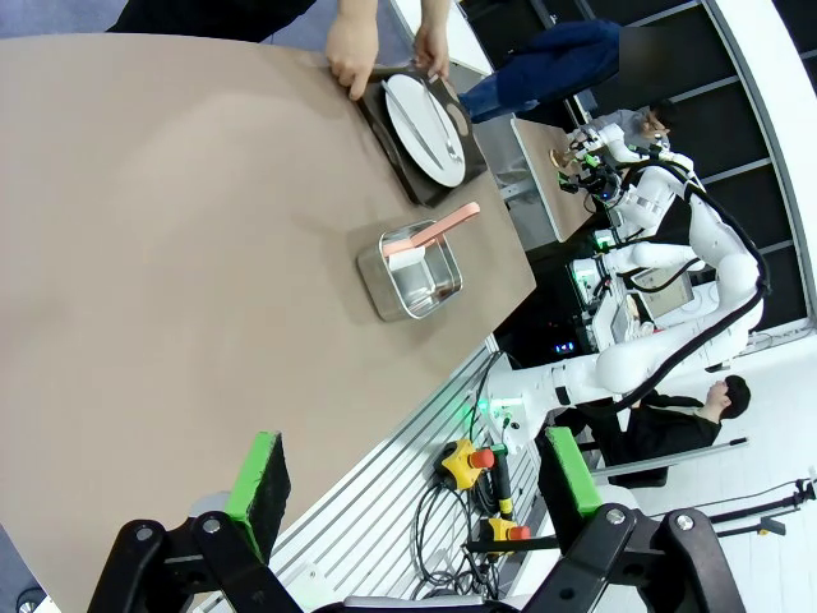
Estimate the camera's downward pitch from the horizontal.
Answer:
roughly 35°
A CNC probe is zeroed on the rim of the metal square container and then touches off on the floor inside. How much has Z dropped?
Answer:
roughly 2.1 inches
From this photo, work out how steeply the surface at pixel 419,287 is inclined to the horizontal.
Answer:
roughly 3°
